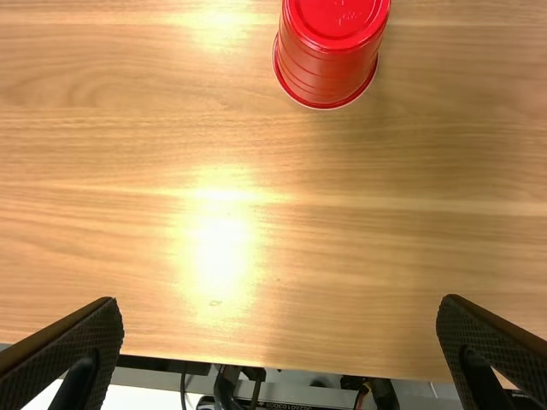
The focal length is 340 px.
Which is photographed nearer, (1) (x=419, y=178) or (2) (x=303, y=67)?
(2) (x=303, y=67)

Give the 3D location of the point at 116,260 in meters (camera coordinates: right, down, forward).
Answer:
(-0.165, 0.059, 0.343)

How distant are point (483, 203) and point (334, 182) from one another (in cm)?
14.1

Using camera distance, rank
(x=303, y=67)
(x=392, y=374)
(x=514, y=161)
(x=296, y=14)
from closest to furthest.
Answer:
(x=296, y=14), (x=303, y=67), (x=514, y=161), (x=392, y=374)

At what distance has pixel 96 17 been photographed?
312mm

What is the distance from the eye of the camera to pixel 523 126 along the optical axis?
30.0 centimetres

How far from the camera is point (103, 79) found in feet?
1.05

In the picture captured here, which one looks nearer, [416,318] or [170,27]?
[170,27]

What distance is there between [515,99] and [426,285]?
0.19 m

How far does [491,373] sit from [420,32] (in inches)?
12.15

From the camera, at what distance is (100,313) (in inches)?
2.89

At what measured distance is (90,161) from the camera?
33.2 cm

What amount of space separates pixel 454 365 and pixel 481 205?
0.928 feet

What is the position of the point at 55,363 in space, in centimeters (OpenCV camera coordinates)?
(-4.0, 2.9, 6.1)

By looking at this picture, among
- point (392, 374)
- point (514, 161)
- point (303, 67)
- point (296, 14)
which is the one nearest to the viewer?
point (296, 14)

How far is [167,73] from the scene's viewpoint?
0.32m

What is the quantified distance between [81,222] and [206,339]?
0.580ft

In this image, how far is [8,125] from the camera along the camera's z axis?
0.33 metres

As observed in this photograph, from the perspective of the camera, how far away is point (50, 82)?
32.4cm

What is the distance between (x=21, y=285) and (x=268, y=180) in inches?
11.40

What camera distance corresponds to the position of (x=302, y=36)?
202mm

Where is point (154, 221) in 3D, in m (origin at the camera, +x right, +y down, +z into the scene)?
(-0.123, 0.018, 0.335)
